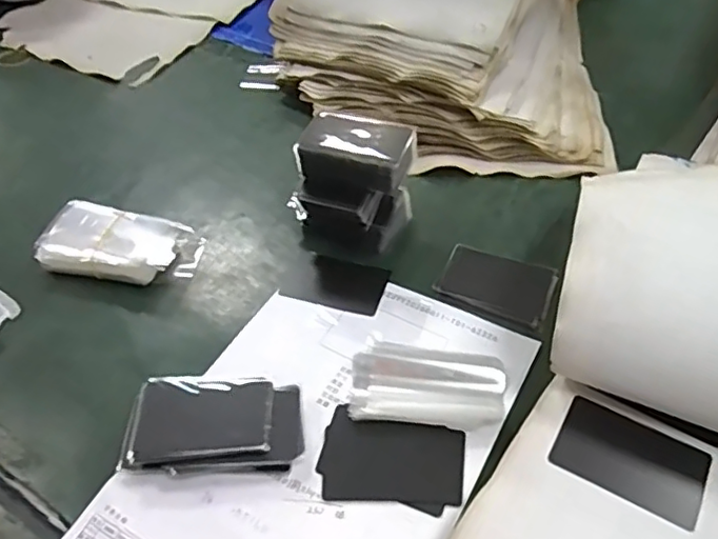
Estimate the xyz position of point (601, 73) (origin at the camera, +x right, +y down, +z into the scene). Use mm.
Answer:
(282, -228, 737)

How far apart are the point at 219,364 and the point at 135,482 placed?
0.337 feet

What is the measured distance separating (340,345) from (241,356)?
0.076 metres

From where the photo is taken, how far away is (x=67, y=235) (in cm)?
55.1

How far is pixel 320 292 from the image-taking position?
52.7 cm

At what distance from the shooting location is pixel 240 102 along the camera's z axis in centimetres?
73.0

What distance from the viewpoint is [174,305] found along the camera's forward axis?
524 mm

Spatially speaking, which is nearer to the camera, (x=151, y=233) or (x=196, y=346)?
(x=196, y=346)

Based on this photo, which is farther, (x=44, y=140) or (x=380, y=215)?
(x=44, y=140)

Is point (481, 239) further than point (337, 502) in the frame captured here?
Yes

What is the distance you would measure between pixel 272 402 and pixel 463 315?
172mm

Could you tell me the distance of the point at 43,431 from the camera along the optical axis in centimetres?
45.5

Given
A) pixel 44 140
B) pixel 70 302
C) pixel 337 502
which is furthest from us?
pixel 44 140

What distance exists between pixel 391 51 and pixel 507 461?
46.9cm

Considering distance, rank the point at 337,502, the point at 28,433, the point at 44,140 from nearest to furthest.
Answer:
the point at 337,502, the point at 28,433, the point at 44,140

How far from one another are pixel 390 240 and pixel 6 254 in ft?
1.116

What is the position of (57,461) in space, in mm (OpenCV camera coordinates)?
(-210, 134, 441)

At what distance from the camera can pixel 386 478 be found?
415 millimetres

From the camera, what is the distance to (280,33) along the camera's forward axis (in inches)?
29.31

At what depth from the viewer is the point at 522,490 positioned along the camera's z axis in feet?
1.217

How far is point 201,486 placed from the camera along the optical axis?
41.2 centimetres

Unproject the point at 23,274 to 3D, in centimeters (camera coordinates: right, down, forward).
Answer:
(-29.1, 0.4, 55.0)

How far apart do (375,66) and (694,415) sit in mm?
472
